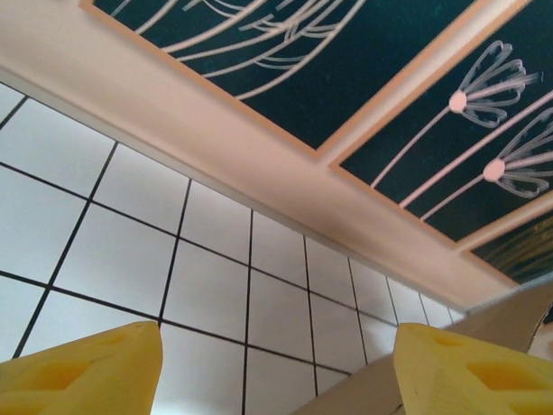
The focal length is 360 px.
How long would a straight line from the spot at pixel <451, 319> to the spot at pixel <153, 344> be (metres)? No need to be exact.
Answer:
~0.77 m
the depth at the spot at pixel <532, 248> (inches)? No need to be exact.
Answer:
About 26 in.
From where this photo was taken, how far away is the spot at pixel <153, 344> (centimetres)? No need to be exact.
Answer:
9 cm or so.
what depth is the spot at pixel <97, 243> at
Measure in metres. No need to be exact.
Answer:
Its depth is about 0.34 m.
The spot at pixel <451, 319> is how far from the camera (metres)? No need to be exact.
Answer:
It's 0.72 m away.
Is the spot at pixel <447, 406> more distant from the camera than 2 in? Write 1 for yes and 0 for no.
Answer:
1
